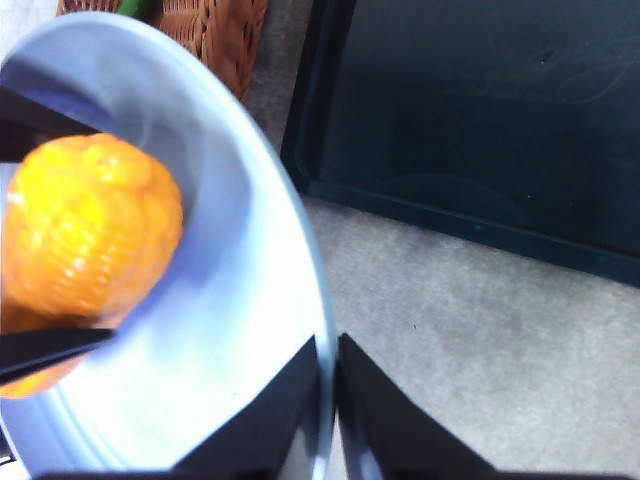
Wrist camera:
Measured from the camera, the closer of the spot at pixel (373, 282) and the spot at pixel (217, 368) is the spot at pixel (217, 368).
Measured from the camera, the closer of the spot at pixel (268, 293) and the spot at pixel (464, 231) is the spot at pixel (268, 293).
The camera is separated from the spot at pixel (538, 307) by 7.5 in.
The 3D distance between the spot at pixel (268, 293) and the spot at pixel (454, 306) comes to 4.3 in.
The spot at pixel (454, 306) sits 8.4 in from the camera.
Measured from the camera, the spot at pixel (535, 68) is 7.7 in away.
